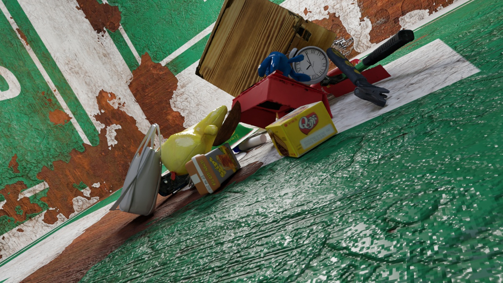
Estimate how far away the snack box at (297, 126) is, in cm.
62.5
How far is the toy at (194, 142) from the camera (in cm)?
81.8
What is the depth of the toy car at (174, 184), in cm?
95.2
